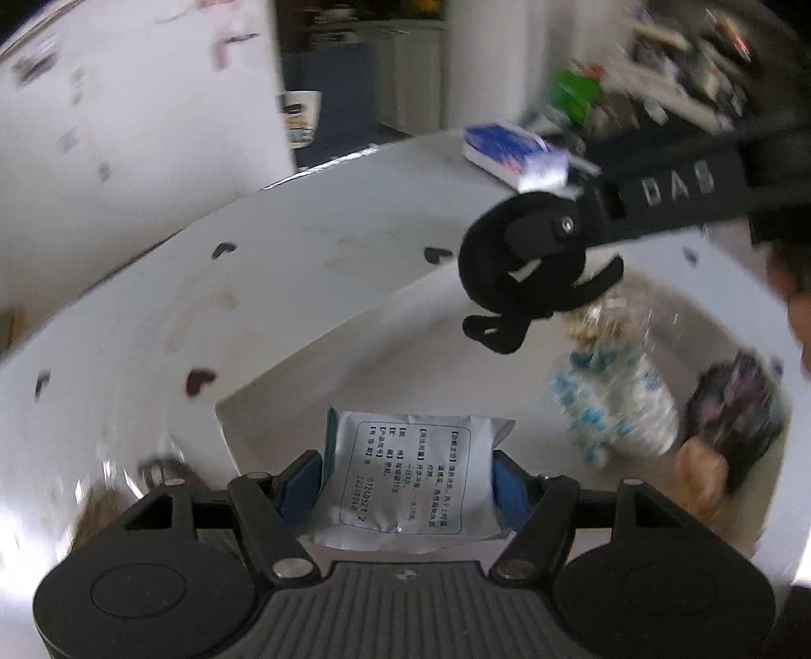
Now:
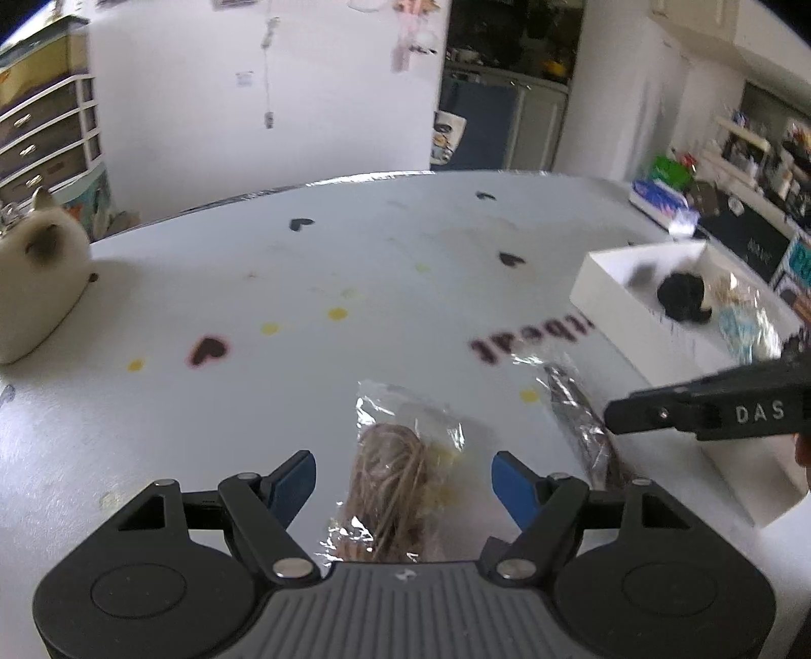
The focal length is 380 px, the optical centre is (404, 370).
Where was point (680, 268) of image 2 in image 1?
hidden
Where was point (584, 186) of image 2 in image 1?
[397, 158]
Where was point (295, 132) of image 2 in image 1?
[134, 171]
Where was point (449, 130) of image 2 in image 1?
[302, 108]
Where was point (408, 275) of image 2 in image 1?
[91, 447]
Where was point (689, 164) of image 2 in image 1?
[596, 76]
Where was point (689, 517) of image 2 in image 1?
on the gripper
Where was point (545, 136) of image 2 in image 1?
[431, 79]
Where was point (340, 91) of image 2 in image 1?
[166, 113]
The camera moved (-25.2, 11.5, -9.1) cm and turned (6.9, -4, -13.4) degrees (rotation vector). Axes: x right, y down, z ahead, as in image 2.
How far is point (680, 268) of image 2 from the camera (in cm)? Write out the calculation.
Same point in image 1: hidden, so can't triangulate
Depth by eye ~ 39.4 cm
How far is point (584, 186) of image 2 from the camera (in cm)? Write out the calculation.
Same point in image 1: (397, 158)
Lens distortion: too large to triangulate
Depth by eye ~ 58.9 cm
